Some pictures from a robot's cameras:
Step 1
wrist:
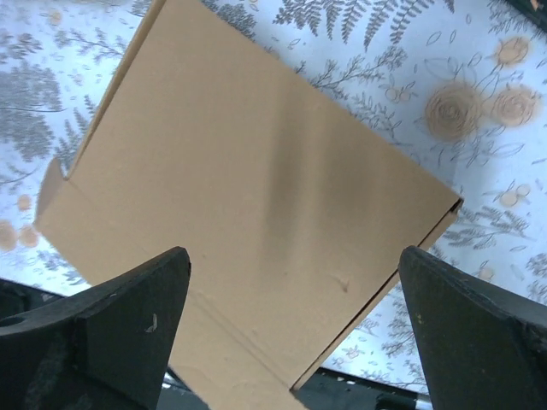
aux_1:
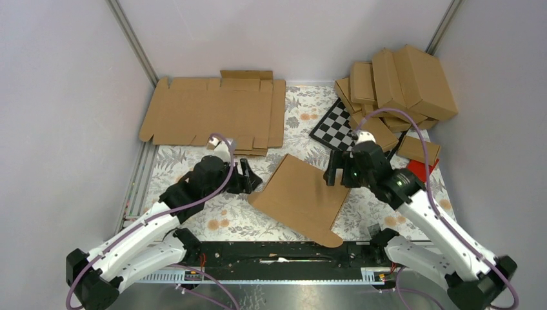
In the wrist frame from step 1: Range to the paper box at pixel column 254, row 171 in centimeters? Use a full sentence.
The distance between the lens and the paper box at pixel column 254, row 171 is 26.5 cm.

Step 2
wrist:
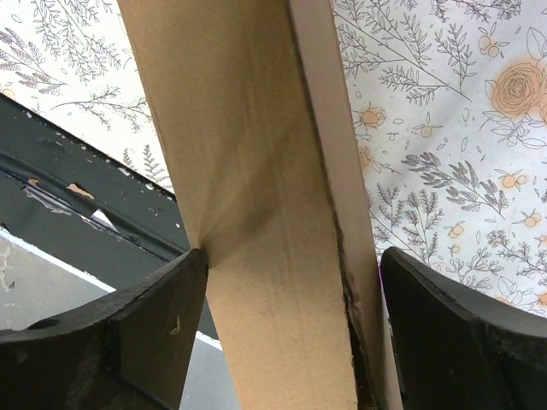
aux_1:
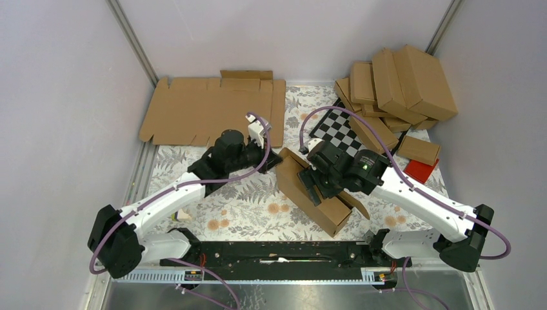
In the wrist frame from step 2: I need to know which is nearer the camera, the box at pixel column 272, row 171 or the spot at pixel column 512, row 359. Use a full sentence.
When the box at pixel column 272, row 171 and the spot at pixel column 512, row 359 are compared by distance to the camera, the closer is the spot at pixel column 512, row 359.

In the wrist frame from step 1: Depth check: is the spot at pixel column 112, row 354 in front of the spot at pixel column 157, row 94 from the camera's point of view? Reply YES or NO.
YES

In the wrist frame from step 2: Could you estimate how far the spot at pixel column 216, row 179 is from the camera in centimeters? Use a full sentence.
The estimated depth of the spot at pixel column 216, row 179 from the camera is 13.4 cm.

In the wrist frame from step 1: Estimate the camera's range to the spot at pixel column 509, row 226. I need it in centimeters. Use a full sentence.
The z-distance from the camera to the spot at pixel column 509, row 226 is 26.8 cm.

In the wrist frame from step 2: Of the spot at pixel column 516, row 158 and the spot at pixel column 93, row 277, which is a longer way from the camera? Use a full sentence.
Of the spot at pixel column 516, row 158 and the spot at pixel column 93, row 277, the one with the larger depth is the spot at pixel column 93, row 277.

